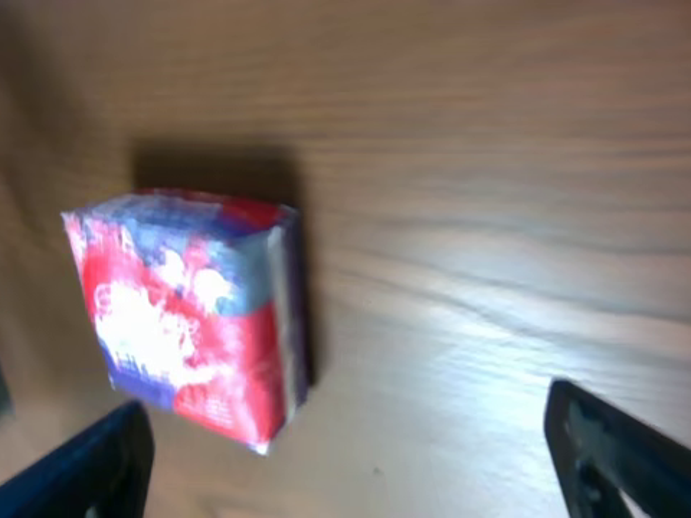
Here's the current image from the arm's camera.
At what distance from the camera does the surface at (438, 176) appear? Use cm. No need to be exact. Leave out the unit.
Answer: 20
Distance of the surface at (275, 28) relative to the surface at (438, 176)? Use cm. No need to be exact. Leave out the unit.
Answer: 10
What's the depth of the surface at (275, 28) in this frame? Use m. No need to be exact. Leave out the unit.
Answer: 0.21
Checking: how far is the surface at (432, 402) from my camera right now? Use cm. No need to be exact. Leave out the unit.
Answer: 24
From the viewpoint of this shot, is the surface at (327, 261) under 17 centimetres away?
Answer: no
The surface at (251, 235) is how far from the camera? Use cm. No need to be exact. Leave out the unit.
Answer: 21
